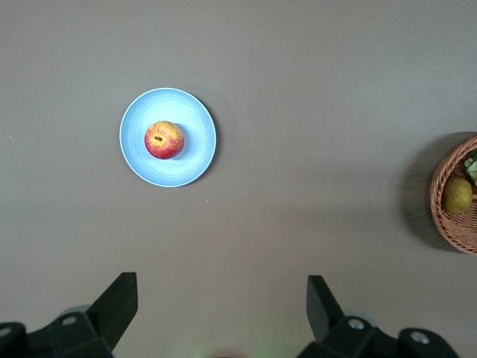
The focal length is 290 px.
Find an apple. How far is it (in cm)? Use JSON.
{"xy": [165, 136], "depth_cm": 54.1}
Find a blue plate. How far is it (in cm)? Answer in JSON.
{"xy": [171, 104], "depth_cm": 58.5}
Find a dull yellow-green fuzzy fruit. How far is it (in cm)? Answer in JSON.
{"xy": [457, 189], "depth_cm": 52.0}
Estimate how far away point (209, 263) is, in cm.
64.4
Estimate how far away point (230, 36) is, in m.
0.564
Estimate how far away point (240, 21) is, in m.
0.558
